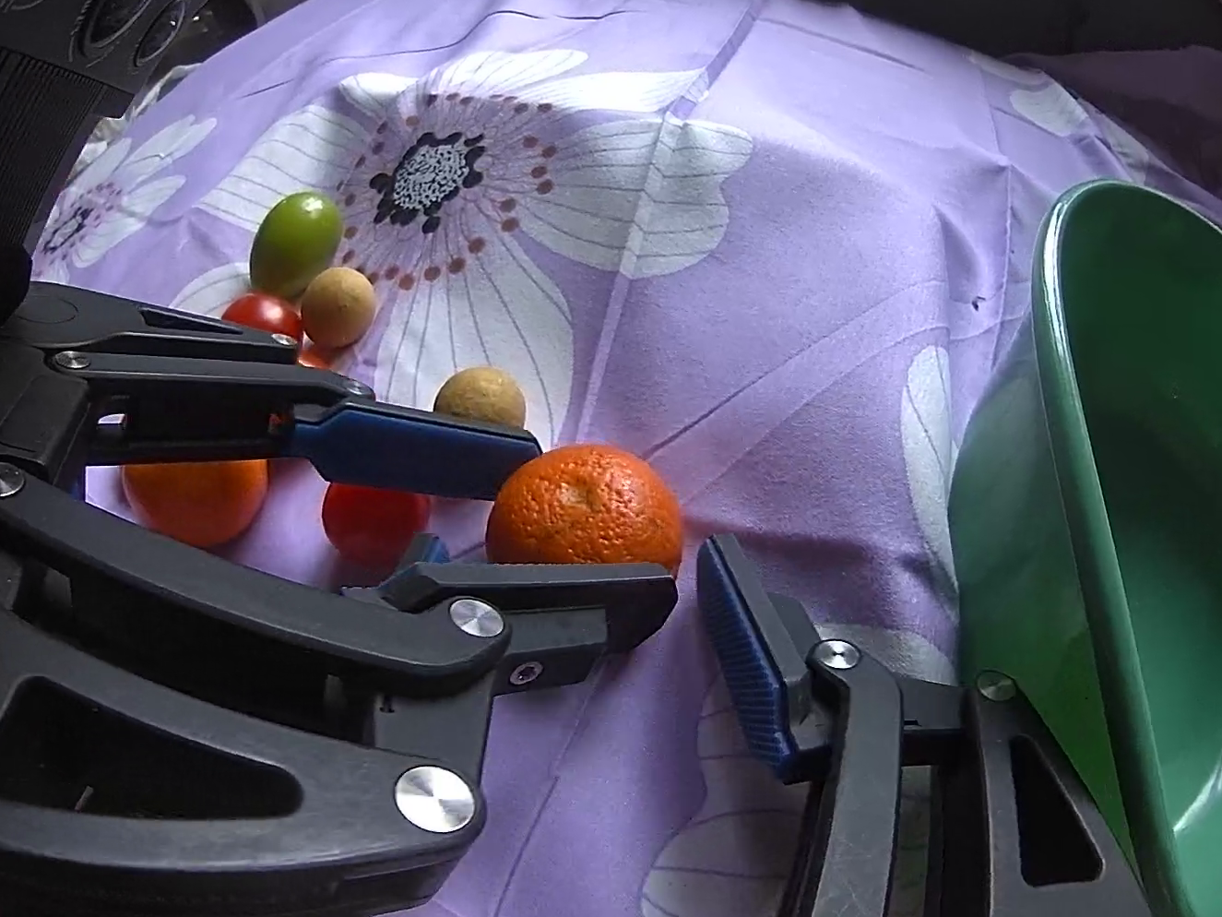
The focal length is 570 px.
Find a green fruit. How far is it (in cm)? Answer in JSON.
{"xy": [296, 242], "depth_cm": 18.6}
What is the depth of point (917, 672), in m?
0.08
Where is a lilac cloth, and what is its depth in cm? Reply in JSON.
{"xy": [737, 230], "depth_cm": 16.7}
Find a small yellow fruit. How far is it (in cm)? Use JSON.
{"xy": [480, 392], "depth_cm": 14.1}
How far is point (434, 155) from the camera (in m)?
0.21
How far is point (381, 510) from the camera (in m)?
0.13
